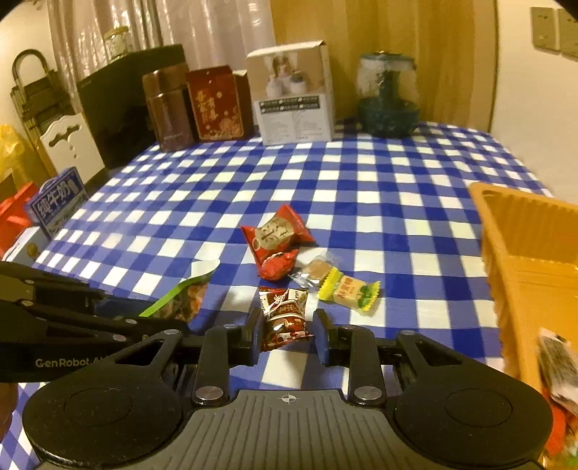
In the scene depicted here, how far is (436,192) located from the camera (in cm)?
31.0

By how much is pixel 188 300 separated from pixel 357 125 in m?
0.49

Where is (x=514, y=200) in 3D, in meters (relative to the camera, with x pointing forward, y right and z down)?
(0.187, 0.218, -0.048)

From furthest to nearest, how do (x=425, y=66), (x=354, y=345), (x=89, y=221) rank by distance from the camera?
(x=425, y=66) → (x=89, y=221) → (x=354, y=345)

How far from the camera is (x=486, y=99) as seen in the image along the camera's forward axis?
0.42 m

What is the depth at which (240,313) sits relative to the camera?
21.8 centimetres

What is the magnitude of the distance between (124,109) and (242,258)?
2.575 feet

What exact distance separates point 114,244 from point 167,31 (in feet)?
4.82

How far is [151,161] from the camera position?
520 mm

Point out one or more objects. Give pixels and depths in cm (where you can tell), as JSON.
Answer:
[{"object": "orange tray", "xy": [524, 224]}, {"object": "glass jar", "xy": [388, 98]}, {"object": "white box", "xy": [294, 98], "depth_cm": 41.2}, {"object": "milk carton", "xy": [58, 203], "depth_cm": 63.6}, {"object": "red box", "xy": [217, 105], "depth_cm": 47.4}, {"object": "small dark red candy", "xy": [285, 318], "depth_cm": 13.8}]

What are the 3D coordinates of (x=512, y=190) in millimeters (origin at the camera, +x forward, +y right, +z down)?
(191, 219, -58)

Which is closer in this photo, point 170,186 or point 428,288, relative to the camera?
point 428,288

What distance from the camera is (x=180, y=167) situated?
461mm

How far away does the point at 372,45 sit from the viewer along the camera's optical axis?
0.42m

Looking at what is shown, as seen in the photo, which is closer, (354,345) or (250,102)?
(354,345)

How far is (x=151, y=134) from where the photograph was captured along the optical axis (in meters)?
0.73

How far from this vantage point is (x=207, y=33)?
105.2 cm

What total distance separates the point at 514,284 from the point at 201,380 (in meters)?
0.17
